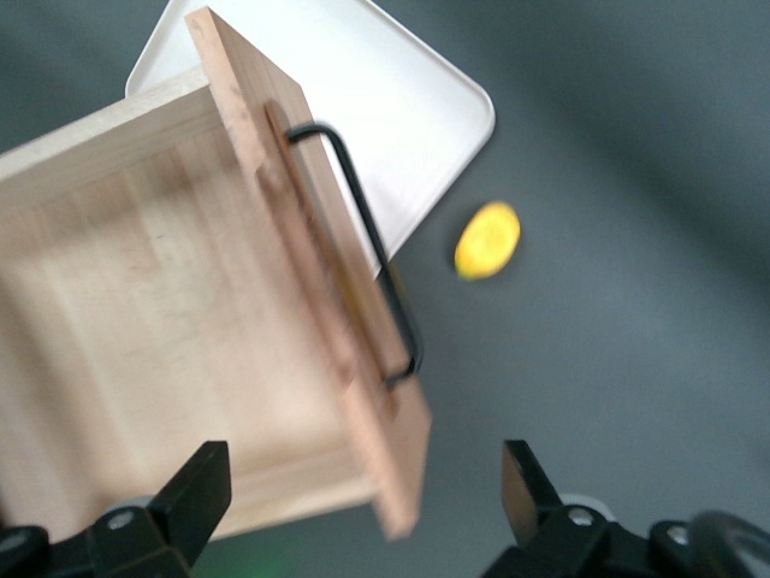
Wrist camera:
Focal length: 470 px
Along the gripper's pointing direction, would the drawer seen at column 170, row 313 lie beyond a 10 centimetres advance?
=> Yes
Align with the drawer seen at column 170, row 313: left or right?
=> Left
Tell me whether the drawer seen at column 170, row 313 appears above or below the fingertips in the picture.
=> Above
